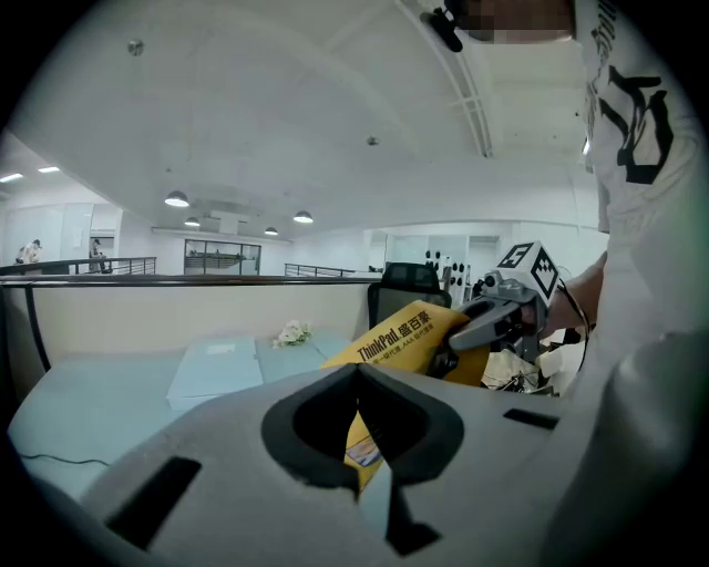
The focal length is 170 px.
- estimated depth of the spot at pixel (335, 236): 5313 mm
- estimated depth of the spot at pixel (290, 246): 6946 mm
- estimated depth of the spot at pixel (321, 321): 879 mm
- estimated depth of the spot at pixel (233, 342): 503 mm
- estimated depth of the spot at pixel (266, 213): 5506 mm
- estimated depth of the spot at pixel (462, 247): 4251 mm
